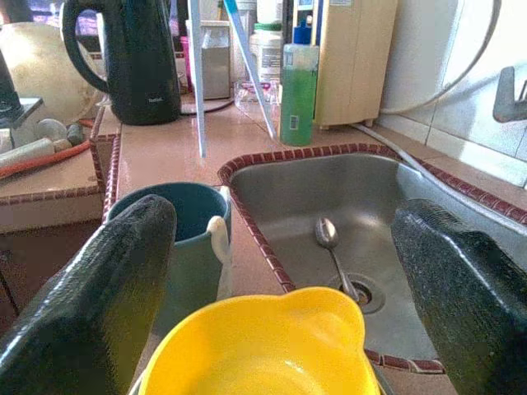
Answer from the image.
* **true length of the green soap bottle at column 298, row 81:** 202 mm
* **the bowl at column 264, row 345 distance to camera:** 191 mm
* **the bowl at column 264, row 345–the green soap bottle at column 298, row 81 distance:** 457 mm
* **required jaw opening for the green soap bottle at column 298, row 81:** 58 mm
